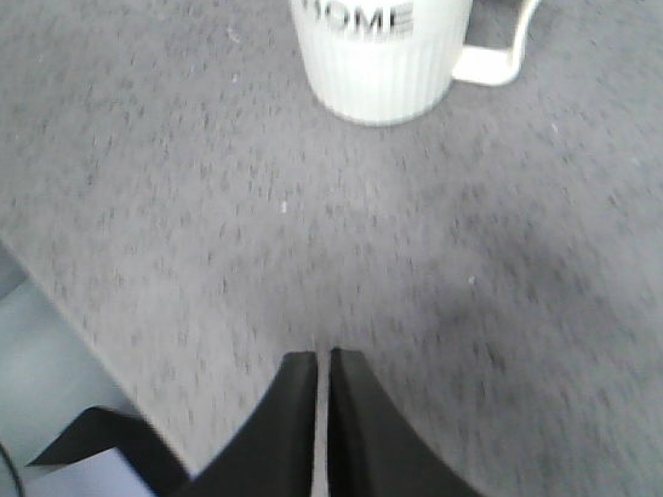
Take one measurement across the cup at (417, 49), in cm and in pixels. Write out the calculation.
True size ~ 10.1 cm
Endpoints: (301, 49), (524, 49)
Size in pixels = 524 - 301 = 223 px
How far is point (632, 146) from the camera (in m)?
0.281
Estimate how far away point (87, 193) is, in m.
0.298
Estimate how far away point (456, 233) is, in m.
0.272
